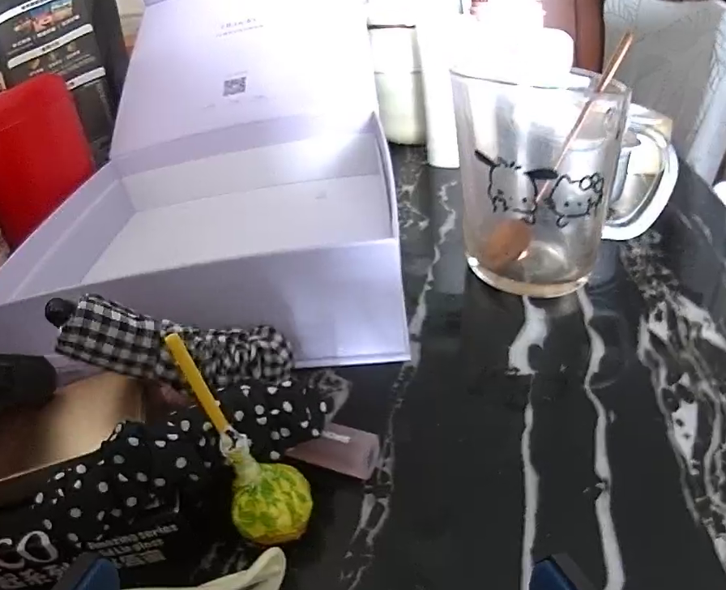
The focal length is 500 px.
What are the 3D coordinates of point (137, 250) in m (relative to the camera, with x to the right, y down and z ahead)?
(-0.161, -0.039, 0.337)

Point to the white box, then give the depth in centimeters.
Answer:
[207, 285], 19.3 centimeters

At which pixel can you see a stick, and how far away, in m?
(271, 497), 0.135 m

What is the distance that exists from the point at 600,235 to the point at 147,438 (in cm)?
21.7

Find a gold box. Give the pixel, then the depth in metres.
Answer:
(27, 448), 0.141 metres

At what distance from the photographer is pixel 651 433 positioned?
0.17 meters

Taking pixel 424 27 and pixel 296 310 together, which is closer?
pixel 296 310

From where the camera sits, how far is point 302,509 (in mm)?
139

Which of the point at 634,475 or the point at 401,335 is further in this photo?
the point at 401,335

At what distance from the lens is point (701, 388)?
18.6cm

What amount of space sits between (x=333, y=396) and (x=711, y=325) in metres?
0.20

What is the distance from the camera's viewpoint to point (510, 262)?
23.8 centimetres

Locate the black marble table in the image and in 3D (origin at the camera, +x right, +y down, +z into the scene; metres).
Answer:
[619, 464], at (0.096, 0.057, 0.159)

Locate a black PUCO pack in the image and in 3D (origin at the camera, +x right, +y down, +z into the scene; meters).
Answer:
(11, 552), at (-0.118, 0.079, 0.119)

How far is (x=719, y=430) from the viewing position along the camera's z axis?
165 mm

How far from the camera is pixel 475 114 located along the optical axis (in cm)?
20.5

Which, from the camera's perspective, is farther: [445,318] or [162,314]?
[445,318]

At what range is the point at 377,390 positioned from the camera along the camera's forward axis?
7.94 inches

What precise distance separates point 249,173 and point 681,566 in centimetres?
37.7

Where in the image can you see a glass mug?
(546, 180)

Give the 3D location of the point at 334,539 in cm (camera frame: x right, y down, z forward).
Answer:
(-0.9, 7.8, 14.7)

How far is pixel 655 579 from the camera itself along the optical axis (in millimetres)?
121
